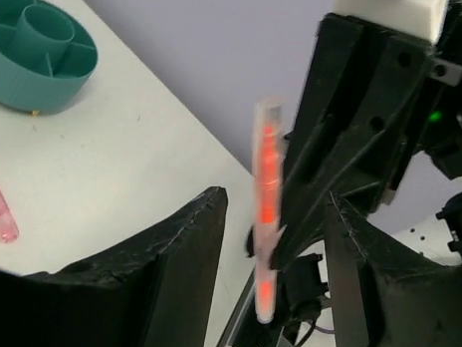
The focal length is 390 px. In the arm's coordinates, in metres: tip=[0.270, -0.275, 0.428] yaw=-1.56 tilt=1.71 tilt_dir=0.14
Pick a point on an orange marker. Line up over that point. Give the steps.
Orange marker: at (266, 148)
Going straight down, the gripper lands at: (270, 198)
Error right in the image ≈ -0.014 m
Error up in the image ≈ 0.006 m
Image right, in the arm's axes = (cos(yaw), sin(yaw)) = (cos(-1.56), sin(-1.56)) = (0.011, -1.000)
Image up, in the arm's axes = (-sin(yaw), cos(yaw)) = (1.000, 0.011)
Move = error right × image right + error up × image up = -0.014 × (0.011, -1.000) + 0.006 × (1.000, 0.011) = (0.006, 0.014) m
Target = tip + move = (0.270, -0.275) + (0.006, 0.014) = (0.276, -0.261) m
Distance to move = √(0.006² + 0.014²) = 0.015 m
Lined up before the move (within 0.02 m)? 0.015 < 0.02, so yes
